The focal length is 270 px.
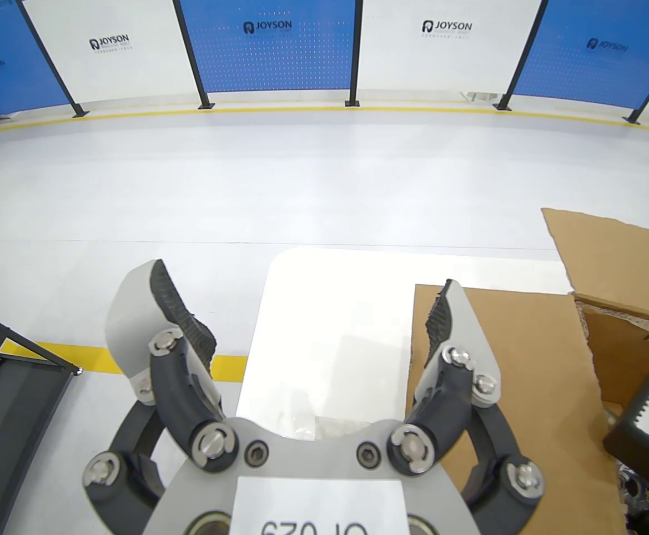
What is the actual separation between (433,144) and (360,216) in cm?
104.7

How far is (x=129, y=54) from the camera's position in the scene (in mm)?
2189

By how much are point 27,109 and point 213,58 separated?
7.374 ft

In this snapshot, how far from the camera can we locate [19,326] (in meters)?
0.997

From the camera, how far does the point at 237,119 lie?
2.321 m

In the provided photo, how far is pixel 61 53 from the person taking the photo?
2098 mm

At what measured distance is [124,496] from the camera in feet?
0.191

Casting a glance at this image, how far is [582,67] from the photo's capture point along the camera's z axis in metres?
2.230

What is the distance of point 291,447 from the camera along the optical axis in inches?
2.44

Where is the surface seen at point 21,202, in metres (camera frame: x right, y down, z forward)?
(-2.017, -0.435, 1.534)

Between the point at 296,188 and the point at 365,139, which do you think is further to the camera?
the point at 365,139

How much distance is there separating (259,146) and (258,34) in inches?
41.24

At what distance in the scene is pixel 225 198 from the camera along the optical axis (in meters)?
1.590

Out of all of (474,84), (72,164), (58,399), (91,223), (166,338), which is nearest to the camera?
(166,338)

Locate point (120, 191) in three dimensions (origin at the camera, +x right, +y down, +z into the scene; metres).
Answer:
(-1.334, -0.502, 1.627)

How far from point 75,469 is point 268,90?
2.917 metres

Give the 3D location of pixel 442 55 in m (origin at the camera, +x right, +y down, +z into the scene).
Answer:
(1.015, -1.813, 2.238)

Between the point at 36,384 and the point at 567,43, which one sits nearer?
the point at 36,384

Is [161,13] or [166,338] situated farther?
[161,13]

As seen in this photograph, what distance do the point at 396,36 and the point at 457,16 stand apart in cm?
48.4

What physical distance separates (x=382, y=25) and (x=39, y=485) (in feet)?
10.688

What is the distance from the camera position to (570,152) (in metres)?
2.032

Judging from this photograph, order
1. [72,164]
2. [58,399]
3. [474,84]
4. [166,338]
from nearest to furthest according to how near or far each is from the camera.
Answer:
[166,338] < [58,399] < [72,164] < [474,84]
